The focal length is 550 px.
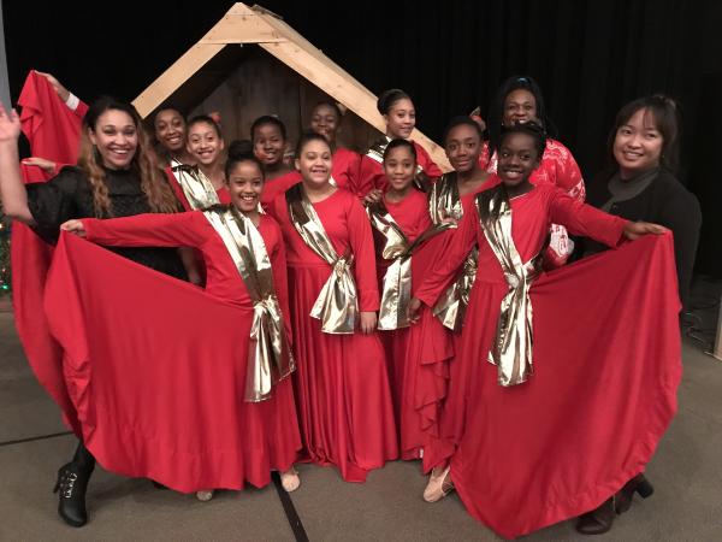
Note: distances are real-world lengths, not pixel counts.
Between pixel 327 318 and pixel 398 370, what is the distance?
472mm

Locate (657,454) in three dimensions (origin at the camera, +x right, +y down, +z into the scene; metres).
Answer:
(1.35, 0.83, 2.48)

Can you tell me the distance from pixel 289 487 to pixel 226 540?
1.13ft

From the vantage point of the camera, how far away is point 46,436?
2.69 meters

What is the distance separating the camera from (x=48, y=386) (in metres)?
1.98

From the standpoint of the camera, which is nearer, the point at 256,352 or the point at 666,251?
the point at 666,251

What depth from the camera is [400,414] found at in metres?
2.45

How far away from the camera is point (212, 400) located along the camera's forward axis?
209 centimetres

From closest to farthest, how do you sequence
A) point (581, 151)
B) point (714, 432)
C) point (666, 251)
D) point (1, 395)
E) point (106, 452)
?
point (666, 251)
point (106, 452)
point (714, 432)
point (1, 395)
point (581, 151)

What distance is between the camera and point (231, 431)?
2109 mm

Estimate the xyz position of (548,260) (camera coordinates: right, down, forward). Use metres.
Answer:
(0.79, -0.04, 2.29)

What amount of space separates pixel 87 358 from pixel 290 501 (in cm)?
95

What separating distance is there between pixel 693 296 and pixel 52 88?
4.76m

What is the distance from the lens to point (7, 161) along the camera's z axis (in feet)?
5.71

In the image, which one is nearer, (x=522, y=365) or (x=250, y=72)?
(x=522, y=365)

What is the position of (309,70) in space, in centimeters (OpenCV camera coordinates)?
(-25, -97, 263)

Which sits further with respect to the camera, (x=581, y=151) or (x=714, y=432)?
(x=581, y=151)

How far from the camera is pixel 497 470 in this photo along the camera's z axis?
6.59 feet

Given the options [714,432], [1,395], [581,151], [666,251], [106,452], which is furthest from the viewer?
[581,151]

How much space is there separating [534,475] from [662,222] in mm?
964

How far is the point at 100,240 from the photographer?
191cm

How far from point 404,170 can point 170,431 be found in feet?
4.50

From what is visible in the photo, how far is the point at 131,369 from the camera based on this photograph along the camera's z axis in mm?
2021
